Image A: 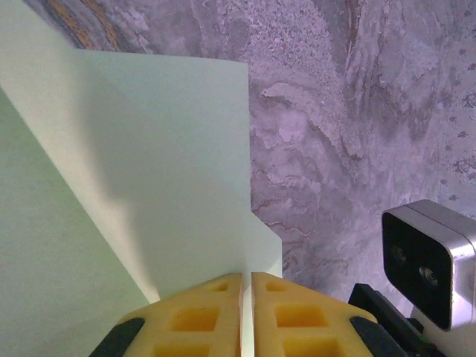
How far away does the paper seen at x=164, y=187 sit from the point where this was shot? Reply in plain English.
Somewhere near 0.085 metres.
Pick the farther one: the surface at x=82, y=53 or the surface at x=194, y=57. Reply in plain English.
The surface at x=194, y=57 lies farther out.
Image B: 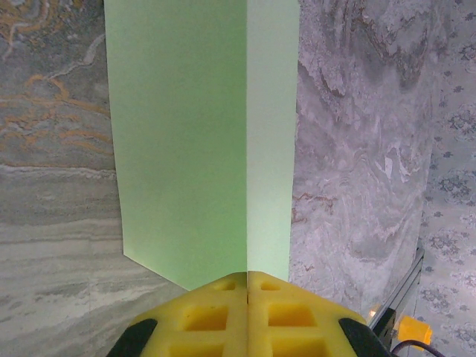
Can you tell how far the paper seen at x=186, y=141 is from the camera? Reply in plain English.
That's 0.084 metres.
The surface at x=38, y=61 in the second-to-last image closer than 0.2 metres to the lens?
yes
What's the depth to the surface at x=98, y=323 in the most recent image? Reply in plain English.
0.098 metres from the camera.
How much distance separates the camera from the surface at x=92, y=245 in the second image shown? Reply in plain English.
Estimated at 0.092 metres.
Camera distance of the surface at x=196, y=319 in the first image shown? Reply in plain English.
Approximately 0.071 metres.
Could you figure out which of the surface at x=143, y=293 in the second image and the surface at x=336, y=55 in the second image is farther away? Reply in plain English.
It's the surface at x=336, y=55 in the second image.
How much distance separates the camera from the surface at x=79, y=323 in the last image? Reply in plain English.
Maybe 0.093 metres.
